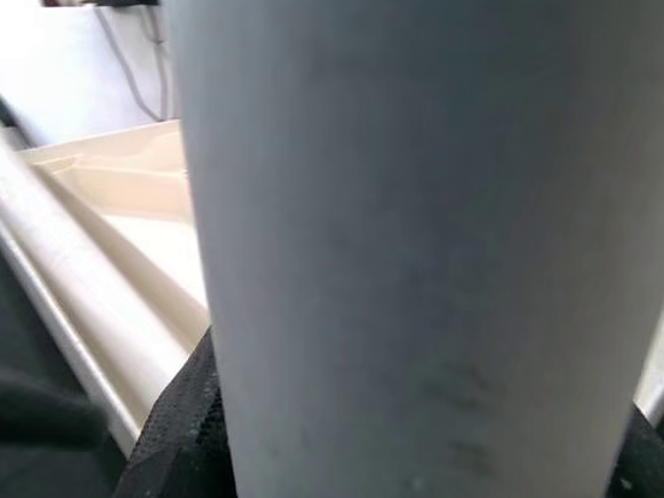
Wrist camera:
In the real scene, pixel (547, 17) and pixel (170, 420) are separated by 6.2 cm, point to point.
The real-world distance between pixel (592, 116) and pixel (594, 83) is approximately 0.3 cm.
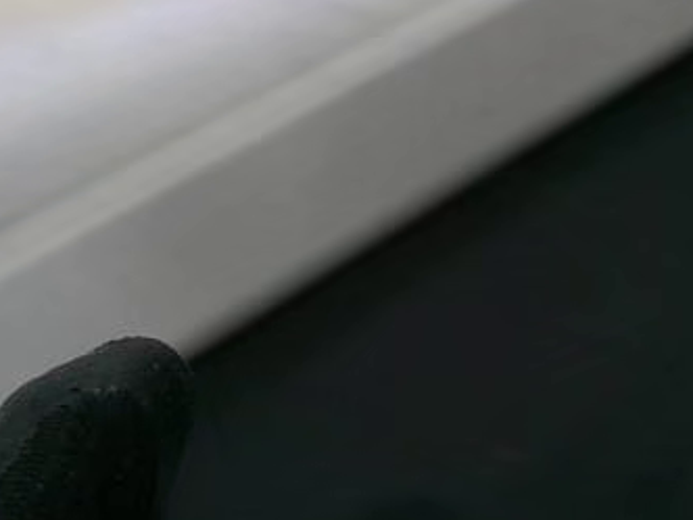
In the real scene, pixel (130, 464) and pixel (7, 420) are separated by 1.2 cm, point to point.
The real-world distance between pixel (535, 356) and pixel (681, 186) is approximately 6.1 cm.
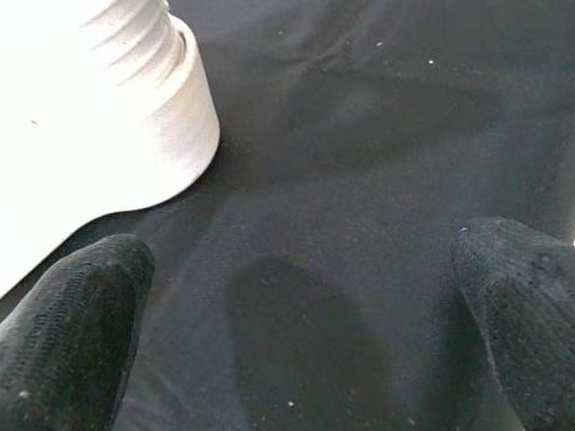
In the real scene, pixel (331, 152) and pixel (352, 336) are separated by 8.1 cm, point to point.
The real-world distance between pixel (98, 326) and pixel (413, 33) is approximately 22.6 cm.
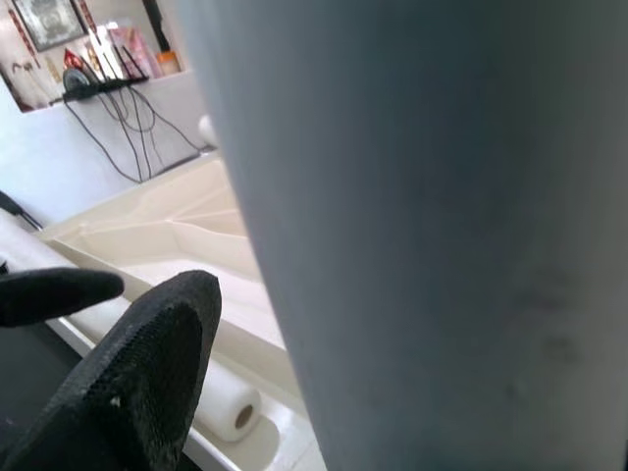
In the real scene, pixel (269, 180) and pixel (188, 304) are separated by 3.5 cm, point to point.
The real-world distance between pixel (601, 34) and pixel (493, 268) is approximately 2.9 cm.
